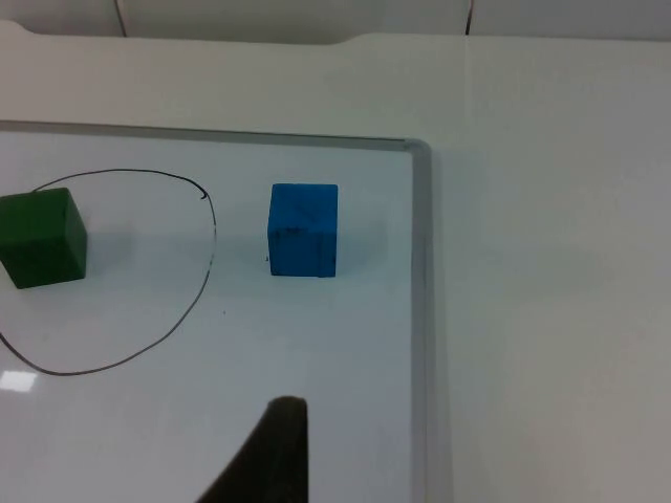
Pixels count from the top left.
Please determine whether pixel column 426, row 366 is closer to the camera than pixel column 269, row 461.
no
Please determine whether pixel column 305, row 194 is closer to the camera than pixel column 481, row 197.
yes
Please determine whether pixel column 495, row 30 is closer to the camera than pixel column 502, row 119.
no
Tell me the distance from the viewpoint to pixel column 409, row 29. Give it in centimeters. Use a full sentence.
The estimated depth of pixel column 409, row 29 from the camera is 72.4 centimeters.
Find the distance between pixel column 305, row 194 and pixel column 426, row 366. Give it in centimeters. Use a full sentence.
In the real scene, pixel column 305, row 194 and pixel column 426, row 366 are separated by 14.9 centimeters, point to point.
